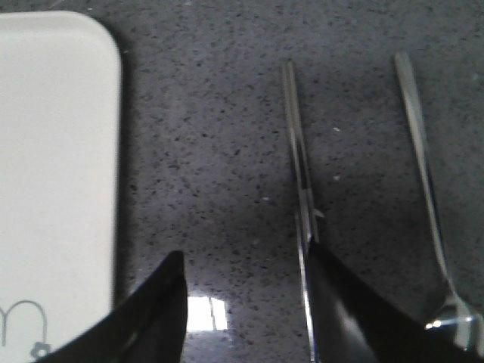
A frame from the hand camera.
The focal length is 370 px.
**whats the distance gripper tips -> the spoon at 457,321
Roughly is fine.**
15 cm.

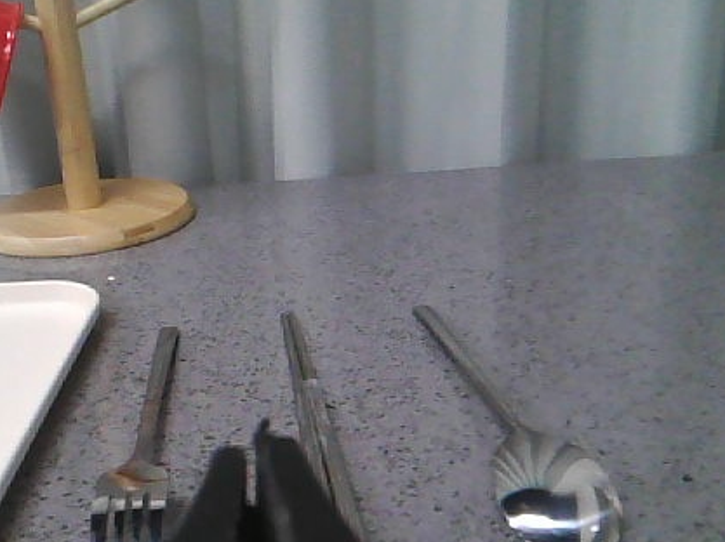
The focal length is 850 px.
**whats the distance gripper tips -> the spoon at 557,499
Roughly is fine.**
18 cm.

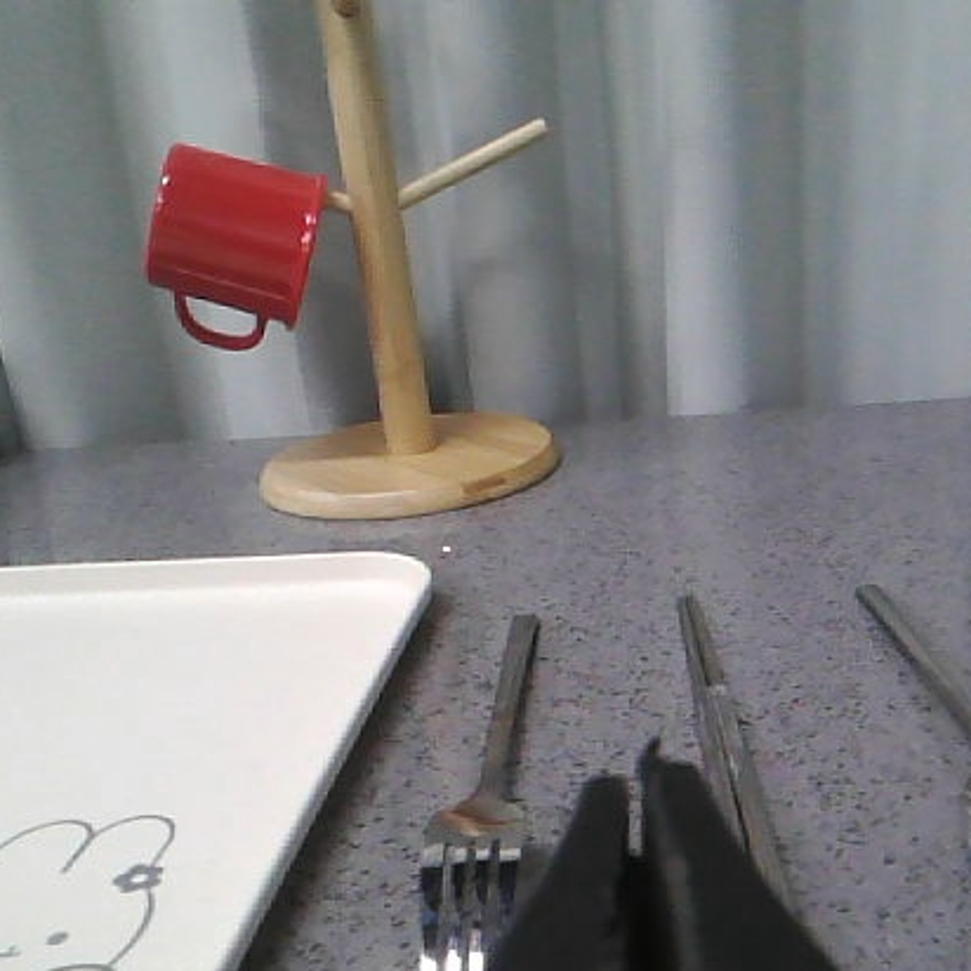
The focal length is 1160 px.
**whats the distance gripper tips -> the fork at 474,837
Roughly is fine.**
16 cm.

